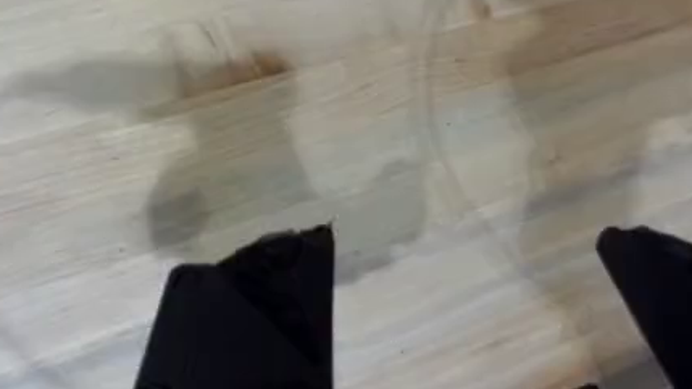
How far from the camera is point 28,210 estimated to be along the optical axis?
366 mm

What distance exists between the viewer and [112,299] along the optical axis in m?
0.387

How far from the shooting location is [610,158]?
495 millimetres

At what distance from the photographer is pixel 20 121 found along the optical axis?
0.360 m

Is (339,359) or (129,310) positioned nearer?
(129,310)

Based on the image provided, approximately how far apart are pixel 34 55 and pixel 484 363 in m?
0.396

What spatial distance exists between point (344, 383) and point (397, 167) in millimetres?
168

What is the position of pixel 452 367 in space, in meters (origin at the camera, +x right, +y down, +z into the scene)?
(0.085, 0.138, 0.470)

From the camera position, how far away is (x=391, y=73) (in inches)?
16.90

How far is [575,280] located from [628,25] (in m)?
0.214

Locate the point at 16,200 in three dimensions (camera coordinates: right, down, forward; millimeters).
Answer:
(-206, 4, 364)

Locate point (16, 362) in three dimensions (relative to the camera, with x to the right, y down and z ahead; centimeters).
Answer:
(-21.2, 10.8, 37.4)

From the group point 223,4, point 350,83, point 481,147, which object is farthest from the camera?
point 481,147

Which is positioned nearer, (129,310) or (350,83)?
(129,310)

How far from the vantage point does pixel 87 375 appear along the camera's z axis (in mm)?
388

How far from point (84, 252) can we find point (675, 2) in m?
0.502

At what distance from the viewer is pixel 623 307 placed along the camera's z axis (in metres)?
0.515

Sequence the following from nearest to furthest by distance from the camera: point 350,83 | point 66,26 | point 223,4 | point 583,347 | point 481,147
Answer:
point 66,26, point 223,4, point 350,83, point 481,147, point 583,347

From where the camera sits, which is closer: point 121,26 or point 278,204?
point 121,26

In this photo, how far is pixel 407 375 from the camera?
18.07 inches

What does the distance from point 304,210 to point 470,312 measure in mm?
161

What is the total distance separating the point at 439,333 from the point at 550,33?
252 millimetres

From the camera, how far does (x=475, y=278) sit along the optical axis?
46.8cm
